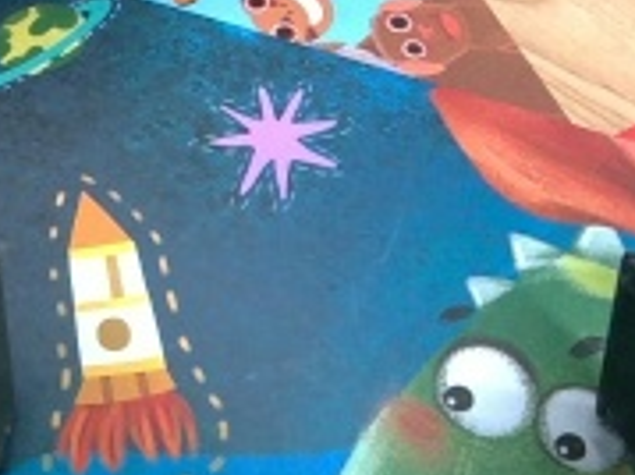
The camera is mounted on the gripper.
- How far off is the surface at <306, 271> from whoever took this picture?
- 0.113 metres.
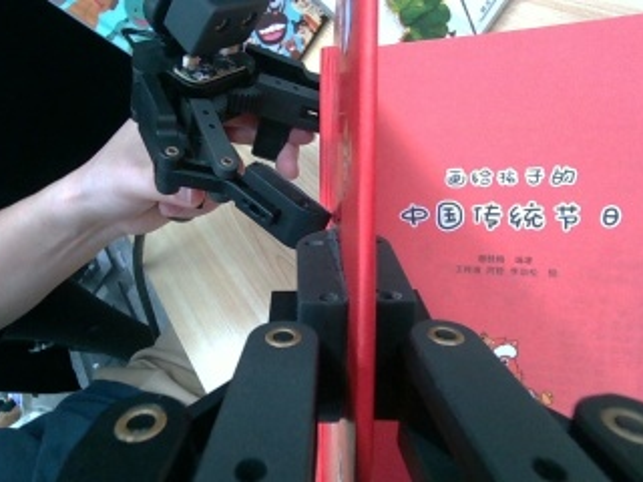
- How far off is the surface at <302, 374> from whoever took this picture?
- 0.061 metres.
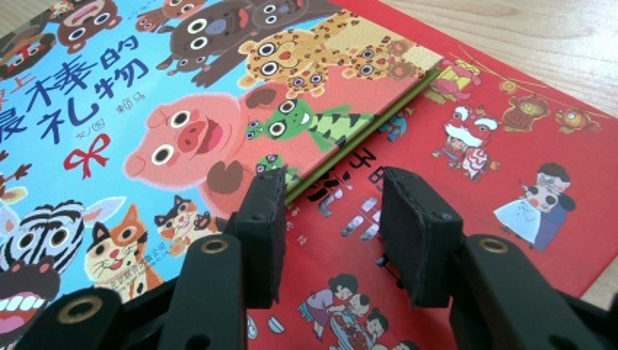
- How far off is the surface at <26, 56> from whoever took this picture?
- 0.202 metres.
